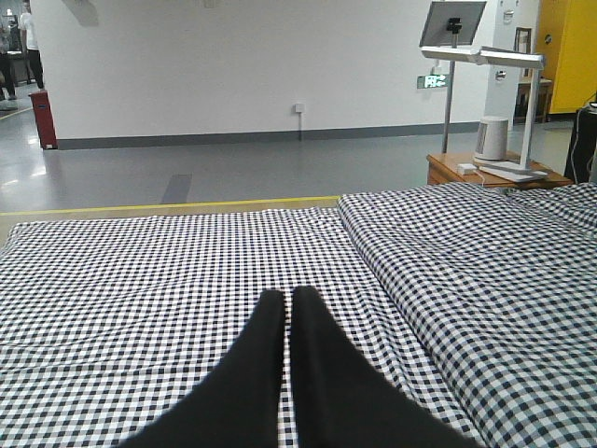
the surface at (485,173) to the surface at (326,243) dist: 0.9 metres
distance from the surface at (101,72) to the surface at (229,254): 3.7 metres
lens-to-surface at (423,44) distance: 2.2 metres
